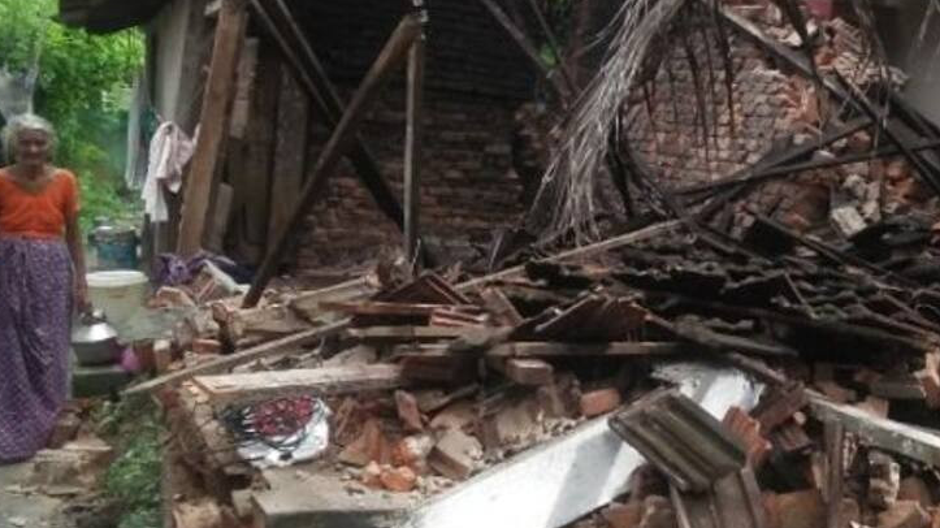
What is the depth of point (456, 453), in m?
3.30
